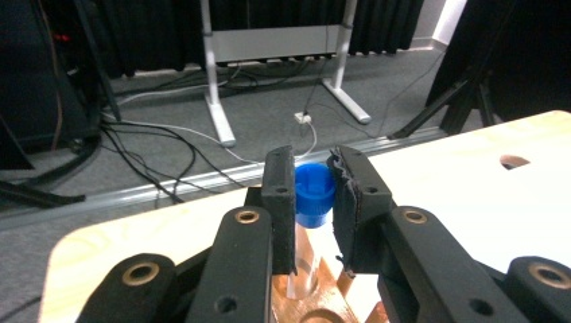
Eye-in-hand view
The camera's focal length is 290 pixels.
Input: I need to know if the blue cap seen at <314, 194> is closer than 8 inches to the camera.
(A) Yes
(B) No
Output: (A) Yes
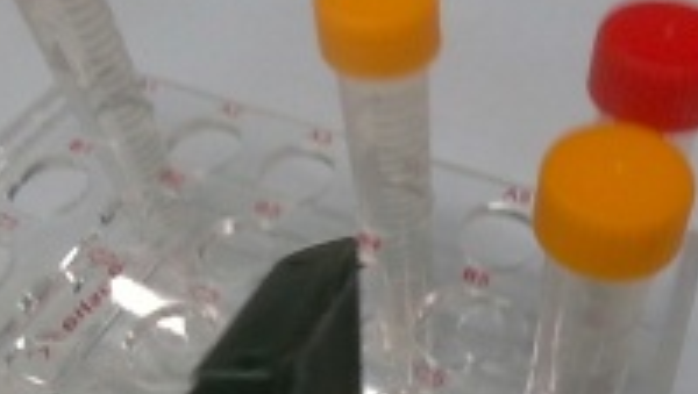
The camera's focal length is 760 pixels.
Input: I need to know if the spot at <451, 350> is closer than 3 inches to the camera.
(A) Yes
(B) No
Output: (B) No
